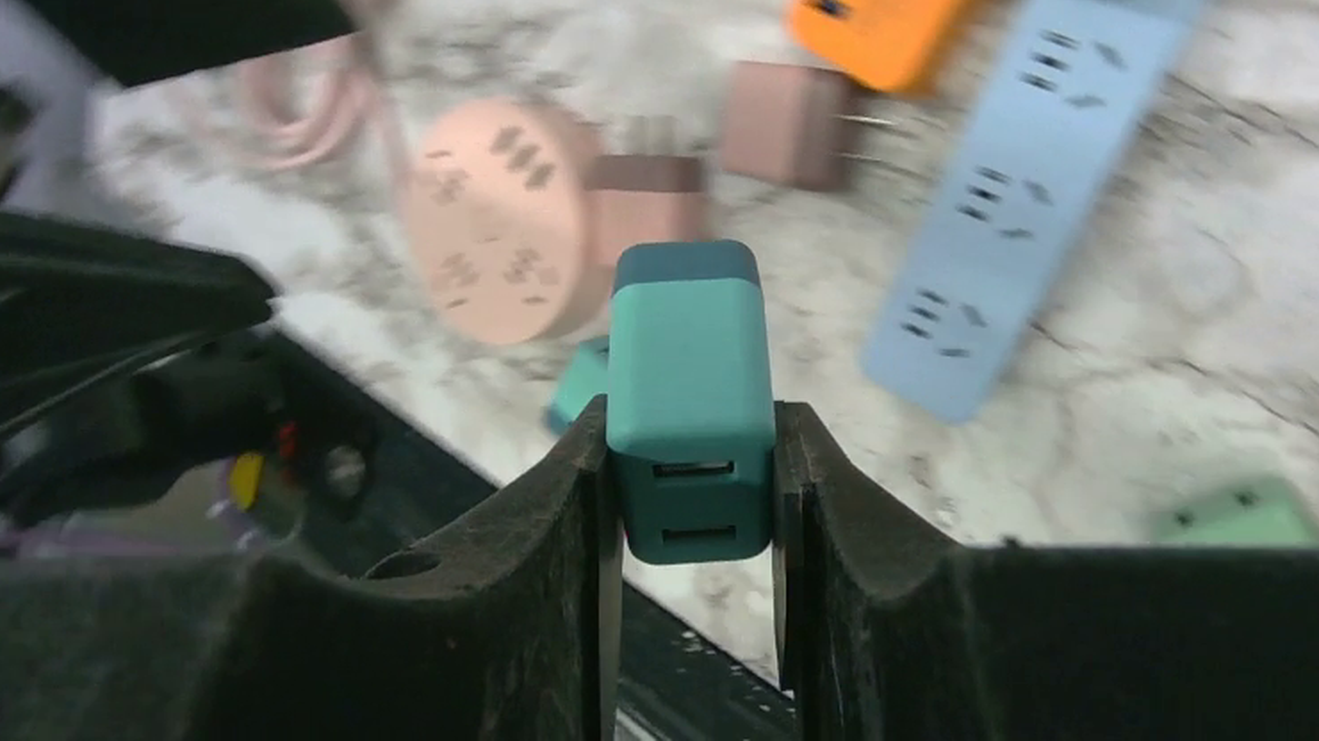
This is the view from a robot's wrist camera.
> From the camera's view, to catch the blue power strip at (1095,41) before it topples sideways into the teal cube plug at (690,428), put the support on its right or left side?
left
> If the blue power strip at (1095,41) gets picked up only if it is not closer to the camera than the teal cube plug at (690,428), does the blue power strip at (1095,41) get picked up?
yes
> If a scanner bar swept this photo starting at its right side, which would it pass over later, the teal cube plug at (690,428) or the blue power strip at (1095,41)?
the teal cube plug
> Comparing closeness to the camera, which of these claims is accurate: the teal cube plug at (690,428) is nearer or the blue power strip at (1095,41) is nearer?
the teal cube plug is nearer
